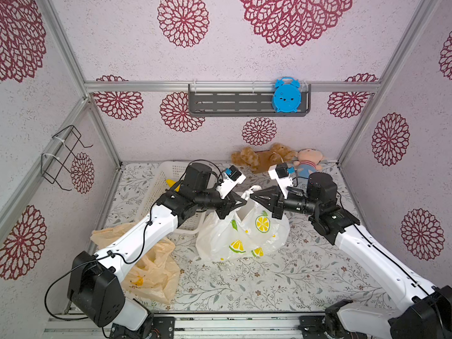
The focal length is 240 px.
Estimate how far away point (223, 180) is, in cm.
65.2
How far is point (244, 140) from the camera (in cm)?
119.5
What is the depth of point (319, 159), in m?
1.184
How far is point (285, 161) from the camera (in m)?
1.151
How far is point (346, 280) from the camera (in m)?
0.860
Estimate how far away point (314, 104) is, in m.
1.037
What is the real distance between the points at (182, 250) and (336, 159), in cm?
95.0
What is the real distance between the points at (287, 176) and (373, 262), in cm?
26.2
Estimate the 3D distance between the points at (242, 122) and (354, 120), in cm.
52.1
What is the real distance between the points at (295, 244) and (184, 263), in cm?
44.7
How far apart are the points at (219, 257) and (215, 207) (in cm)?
23.5
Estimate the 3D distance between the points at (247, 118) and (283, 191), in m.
0.569
